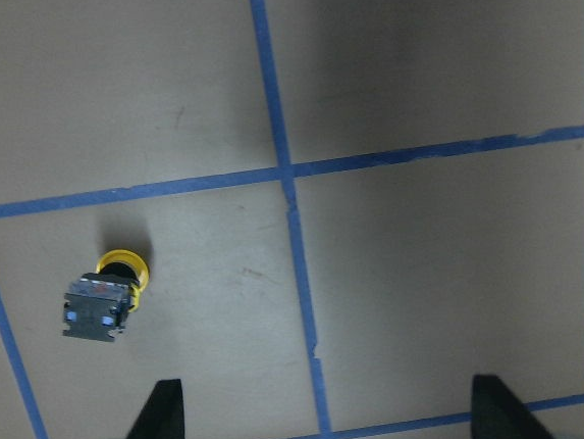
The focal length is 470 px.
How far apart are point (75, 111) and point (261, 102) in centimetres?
13.2

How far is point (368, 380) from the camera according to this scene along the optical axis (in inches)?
16.03

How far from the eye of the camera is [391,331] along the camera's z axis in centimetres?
39.6

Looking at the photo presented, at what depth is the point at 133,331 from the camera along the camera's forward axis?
38.3 cm

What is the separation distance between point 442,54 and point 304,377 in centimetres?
27.7

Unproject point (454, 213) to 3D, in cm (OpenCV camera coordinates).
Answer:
(12.7, -0.4, 37.1)

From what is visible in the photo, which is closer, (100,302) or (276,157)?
(100,302)

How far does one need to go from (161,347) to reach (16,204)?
15.7 centimetres

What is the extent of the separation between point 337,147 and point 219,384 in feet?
0.72

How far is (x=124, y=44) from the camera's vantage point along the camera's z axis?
325 millimetres

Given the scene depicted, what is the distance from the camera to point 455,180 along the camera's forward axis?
1.194 feet

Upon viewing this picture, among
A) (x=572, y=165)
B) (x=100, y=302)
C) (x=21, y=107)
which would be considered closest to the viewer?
(x=100, y=302)

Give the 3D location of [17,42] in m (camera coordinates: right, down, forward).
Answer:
(-0.188, -0.121, 0.321)

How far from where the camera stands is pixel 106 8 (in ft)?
1.04

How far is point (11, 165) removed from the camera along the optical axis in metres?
0.34

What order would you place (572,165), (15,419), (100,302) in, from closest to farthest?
1. (100,302)
2. (572,165)
3. (15,419)

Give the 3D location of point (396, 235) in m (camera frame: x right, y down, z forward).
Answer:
(0.083, 0.012, 0.373)

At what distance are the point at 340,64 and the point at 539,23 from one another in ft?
0.47

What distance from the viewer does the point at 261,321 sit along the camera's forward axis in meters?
0.39

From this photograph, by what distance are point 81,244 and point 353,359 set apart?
23.9 centimetres

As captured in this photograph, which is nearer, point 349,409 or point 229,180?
point 229,180

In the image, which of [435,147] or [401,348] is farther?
[401,348]

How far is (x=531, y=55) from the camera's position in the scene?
342mm
